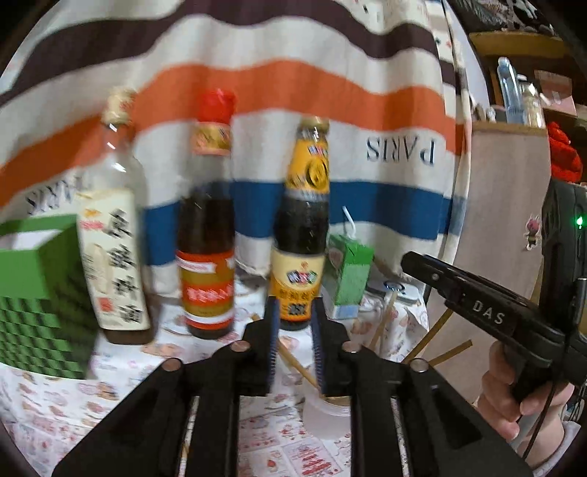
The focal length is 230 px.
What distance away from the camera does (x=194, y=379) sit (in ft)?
0.203

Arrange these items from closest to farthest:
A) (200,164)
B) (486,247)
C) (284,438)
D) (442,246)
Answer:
(200,164) < (284,438) < (486,247) < (442,246)

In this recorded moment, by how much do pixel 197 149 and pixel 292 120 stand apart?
104 mm

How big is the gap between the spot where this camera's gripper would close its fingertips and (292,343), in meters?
0.143

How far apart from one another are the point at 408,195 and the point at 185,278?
276 mm

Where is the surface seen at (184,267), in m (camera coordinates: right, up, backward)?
(-0.105, -0.022, -0.202)

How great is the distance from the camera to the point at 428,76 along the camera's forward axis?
197 millimetres

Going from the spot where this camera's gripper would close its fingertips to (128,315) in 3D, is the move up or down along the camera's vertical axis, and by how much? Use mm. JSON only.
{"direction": "down", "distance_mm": 36}

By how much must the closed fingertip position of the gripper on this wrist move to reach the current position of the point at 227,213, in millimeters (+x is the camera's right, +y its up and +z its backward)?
(-63, 66, -82)

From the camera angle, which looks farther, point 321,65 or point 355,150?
point 355,150

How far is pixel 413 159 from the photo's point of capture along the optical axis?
23.9 cm

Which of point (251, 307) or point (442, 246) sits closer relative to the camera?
point (251, 307)

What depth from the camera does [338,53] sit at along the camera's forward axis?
0.205 metres

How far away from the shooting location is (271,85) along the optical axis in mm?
197

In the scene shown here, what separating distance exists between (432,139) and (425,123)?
23 mm

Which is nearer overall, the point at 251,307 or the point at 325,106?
the point at 325,106

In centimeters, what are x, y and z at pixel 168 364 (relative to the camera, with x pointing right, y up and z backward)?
(-4.3, -4.1, -6.1)

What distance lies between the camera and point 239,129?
0.745 ft

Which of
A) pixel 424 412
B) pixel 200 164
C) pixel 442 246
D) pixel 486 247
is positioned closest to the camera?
pixel 424 412

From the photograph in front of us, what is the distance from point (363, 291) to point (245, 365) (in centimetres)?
25.1

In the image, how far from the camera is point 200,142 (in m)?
0.178

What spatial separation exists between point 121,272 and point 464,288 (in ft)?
0.855

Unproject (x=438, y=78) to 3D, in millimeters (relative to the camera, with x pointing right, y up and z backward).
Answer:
(209, 237, -202)

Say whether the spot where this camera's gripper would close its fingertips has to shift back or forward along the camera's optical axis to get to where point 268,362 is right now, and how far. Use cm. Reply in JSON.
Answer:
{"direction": "back", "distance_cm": 5.8}

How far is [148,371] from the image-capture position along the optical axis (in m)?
0.167

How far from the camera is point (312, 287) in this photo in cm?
25.3

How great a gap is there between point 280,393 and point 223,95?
366mm
